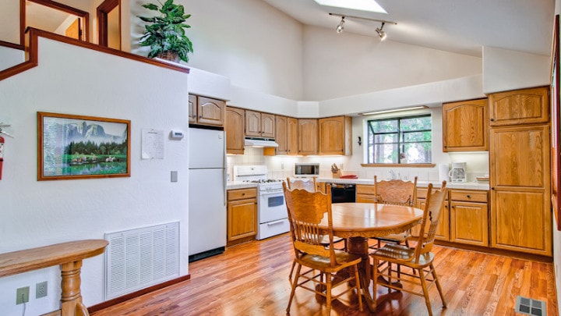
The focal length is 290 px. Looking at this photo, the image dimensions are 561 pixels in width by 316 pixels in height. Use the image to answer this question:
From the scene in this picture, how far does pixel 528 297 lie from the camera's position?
101 inches

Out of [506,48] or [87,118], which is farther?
[506,48]

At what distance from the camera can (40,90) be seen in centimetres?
220

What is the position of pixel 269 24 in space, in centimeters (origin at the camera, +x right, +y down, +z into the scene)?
(-20, -256, 564)

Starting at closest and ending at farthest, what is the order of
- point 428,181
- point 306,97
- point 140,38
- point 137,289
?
point 137,289, point 140,38, point 428,181, point 306,97

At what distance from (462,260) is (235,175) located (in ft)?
11.0

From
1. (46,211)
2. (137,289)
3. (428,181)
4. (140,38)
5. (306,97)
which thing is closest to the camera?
(46,211)

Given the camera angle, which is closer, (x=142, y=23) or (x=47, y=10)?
(x=142, y=23)

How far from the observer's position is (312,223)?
7.16 ft

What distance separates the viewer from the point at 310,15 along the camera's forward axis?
17.7 ft

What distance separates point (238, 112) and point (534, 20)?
3.55 meters

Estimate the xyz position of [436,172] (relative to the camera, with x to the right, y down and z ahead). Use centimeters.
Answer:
(249, 24, 468)

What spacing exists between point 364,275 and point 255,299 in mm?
991

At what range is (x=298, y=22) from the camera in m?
6.29

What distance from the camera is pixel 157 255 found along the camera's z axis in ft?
9.31

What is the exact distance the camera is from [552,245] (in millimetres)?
3375

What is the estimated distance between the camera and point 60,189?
90.0 inches

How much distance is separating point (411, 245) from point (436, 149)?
159 centimetres

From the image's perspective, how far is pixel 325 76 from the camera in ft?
19.9

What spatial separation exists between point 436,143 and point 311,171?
2.22 meters

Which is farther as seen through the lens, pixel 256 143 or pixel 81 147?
pixel 256 143

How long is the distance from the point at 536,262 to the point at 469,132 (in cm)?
175

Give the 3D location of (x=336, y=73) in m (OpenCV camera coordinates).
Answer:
(1.12, -1.69, 5.88)
